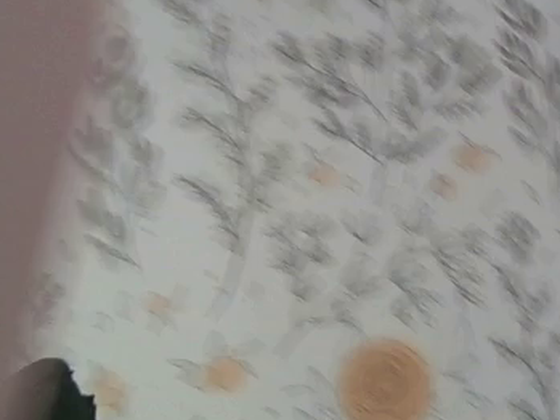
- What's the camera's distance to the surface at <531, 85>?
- About 12.0 inches.
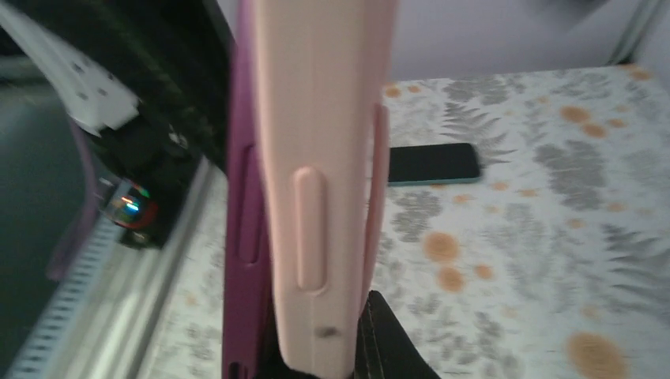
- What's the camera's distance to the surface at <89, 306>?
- About 15.9 inches.
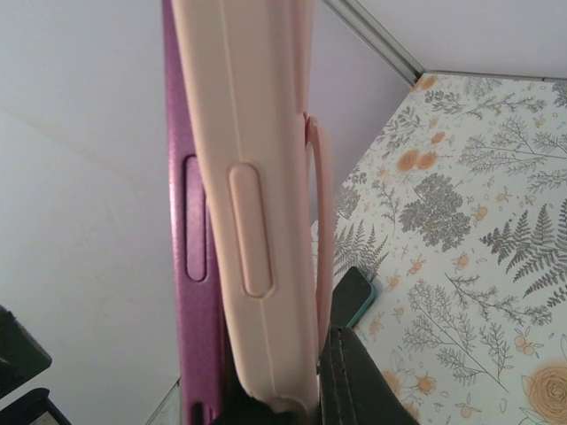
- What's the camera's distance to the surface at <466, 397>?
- About 12.8 inches.
